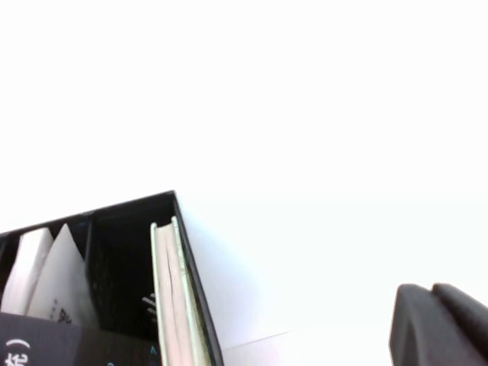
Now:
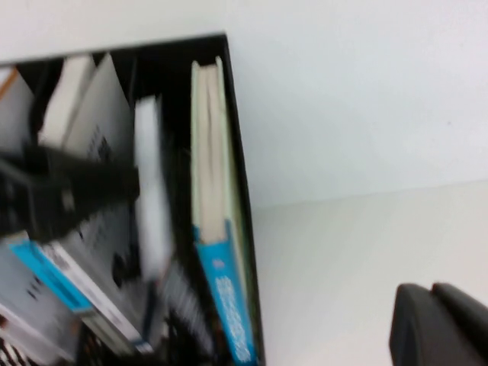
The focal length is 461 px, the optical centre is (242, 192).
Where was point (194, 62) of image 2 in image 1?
[153, 224]
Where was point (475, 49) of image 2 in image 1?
[407, 181]
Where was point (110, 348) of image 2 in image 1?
out of view
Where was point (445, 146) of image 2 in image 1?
[403, 266]
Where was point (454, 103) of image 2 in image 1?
[400, 227]
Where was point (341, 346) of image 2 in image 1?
out of view
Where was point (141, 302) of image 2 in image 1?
out of view
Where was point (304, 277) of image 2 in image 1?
out of view
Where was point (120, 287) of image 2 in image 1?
out of view
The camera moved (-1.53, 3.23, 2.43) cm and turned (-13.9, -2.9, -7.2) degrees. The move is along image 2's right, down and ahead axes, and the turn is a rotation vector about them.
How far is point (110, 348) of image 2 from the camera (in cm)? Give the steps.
In image 1: out of view, so can't triangulate
Depth by eye ≈ 44.6 cm
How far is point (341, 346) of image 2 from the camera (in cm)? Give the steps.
In image 1: out of view, so can't triangulate
Depth by eye ≈ 49.6 cm
